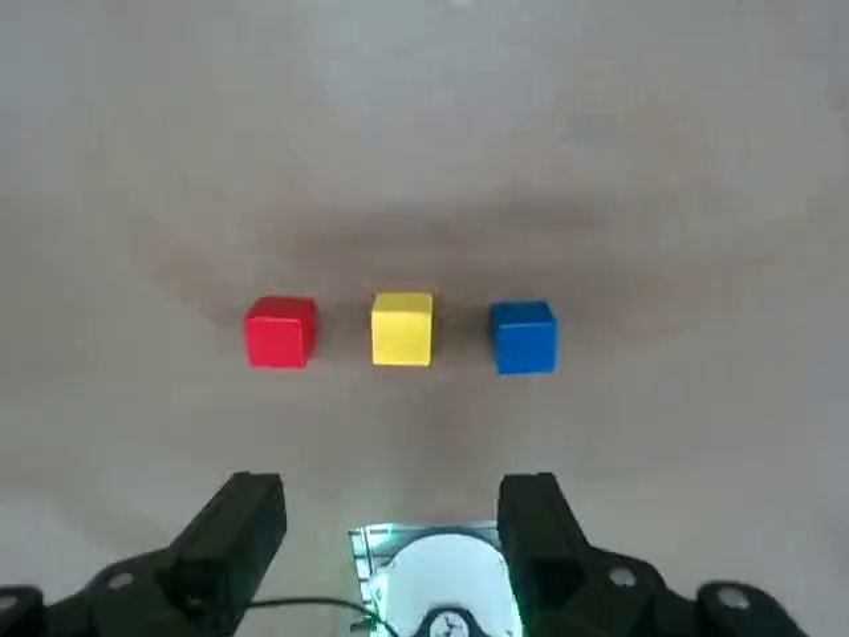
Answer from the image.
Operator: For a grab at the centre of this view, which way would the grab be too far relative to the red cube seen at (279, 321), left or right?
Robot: Right
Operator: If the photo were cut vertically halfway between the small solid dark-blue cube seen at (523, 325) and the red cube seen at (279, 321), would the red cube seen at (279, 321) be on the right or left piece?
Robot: Left
